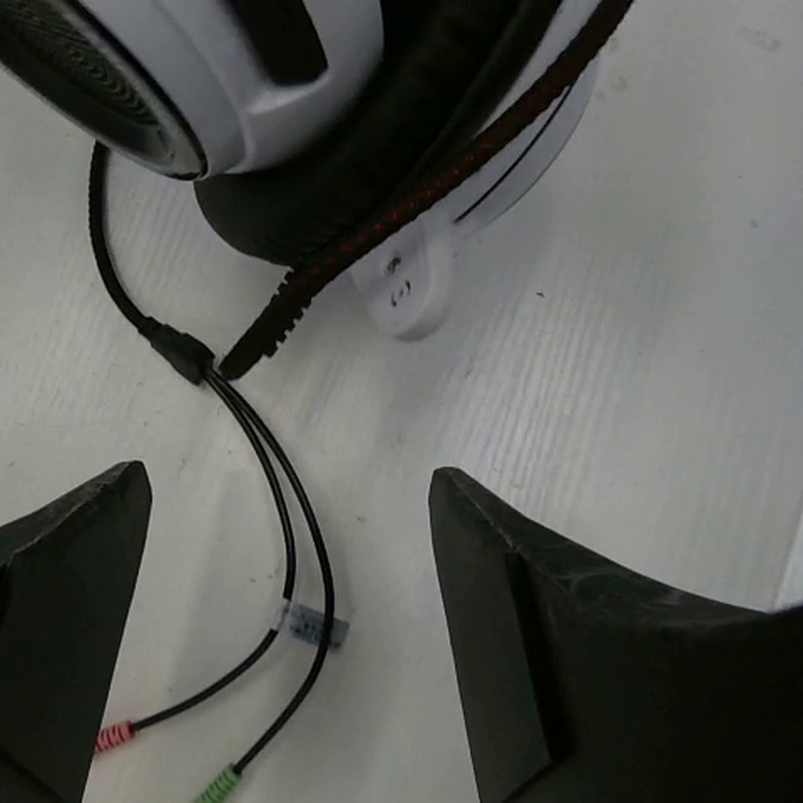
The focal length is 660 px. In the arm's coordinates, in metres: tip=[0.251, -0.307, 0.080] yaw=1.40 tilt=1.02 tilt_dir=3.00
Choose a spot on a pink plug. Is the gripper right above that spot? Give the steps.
Pink plug: at (116, 735)
Spot straight below the gripper: (304, 485)
Offset right in the picture: about -0.060 m
Offset up in the picture: about -0.079 m
Picture right, in the arm's axes = (cos(yaw), sin(yaw)) = (cos(1.40), sin(1.40)) = (0.170, 0.985)
Picture up, in the arm's axes = (-sin(yaw), cos(yaw)) = (-0.985, 0.170)
Move = offset right * picture right + offset up * picture up = -0.060 * (0.170, 0.985) + (-0.079) * (-0.985, 0.170) = (0.068, -0.073) m
Goal = tip + move = (0.251, -0.307) + (0.068, -0.073) = (0.319, -0.380) m
Distance to move = sqrt(0.068^2 + (-0.073)^2) = 0.100 m
Lined up (within 0.02 m)? 0.100 >= 0.02, so no
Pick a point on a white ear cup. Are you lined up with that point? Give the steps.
White ear cup: at (221, 67)
Spot straight below the gripper: (304, 485)
Offset right in the picture: about -0.002 m
Offset up in the picture: about 0.052 m
Picture right, in the arm's axes = (cos(yaw), sin(yaw)) = (cos(1.40), sin(1.40)) = (0.170, 0.985)
Picture up, in the arm's axes = (-sin(yaw), cos(yaw)) = (-0.985, 0.170)
Move = offset right * picture right + offset up * picture up = -0.002 * (0.170, 0.985) + 0.052 * (-0.985, 0.170) = (-0.052, 0.007) m
Goal = tip + move = (0.251, -0.307) + (-0.052, 0.007) = (0.199, -0.300) m
Distance to move = sqrt((-0.052)^2 + 0.007^2) = 0.052 m
Lined up (within 0.02 m)? 0.052 >= 0.02, so no
